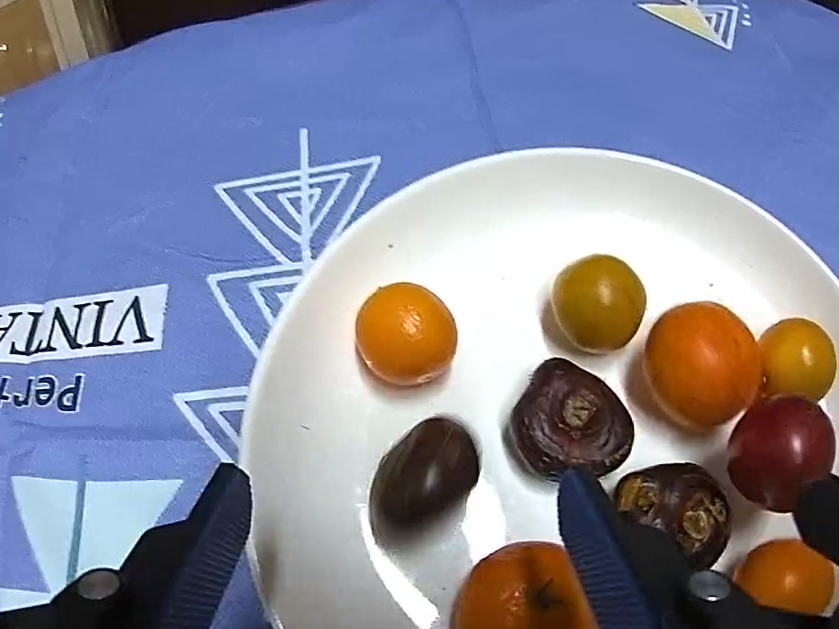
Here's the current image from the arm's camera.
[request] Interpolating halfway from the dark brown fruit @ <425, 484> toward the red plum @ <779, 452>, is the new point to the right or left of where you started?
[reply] Right
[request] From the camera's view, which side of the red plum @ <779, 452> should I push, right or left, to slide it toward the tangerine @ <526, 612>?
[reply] Right
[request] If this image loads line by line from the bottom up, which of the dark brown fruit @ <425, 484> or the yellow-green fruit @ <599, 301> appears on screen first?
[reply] The dark brown fruit
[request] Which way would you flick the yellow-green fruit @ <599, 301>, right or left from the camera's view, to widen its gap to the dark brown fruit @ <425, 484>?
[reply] Right
